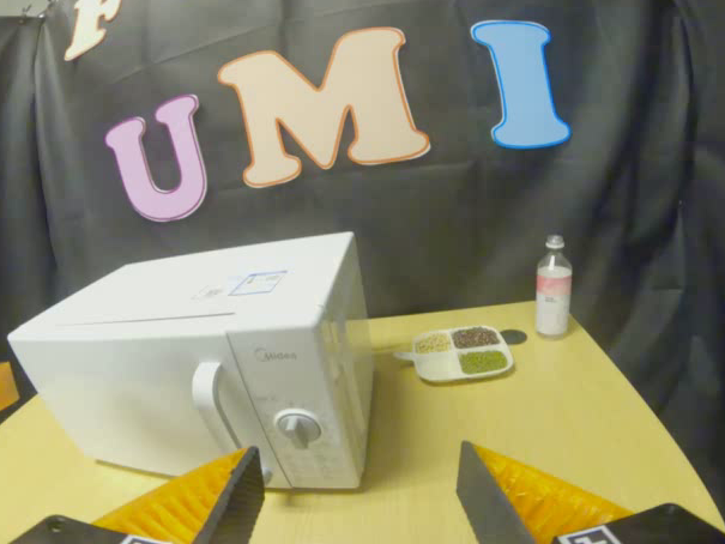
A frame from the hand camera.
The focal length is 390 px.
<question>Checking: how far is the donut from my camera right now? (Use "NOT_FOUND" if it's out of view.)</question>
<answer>NOT_FOUND</answer>
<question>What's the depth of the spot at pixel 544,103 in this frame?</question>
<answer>0.577 m</answer>
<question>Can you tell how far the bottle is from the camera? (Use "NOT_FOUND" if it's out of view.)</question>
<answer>0.559 m</answer>
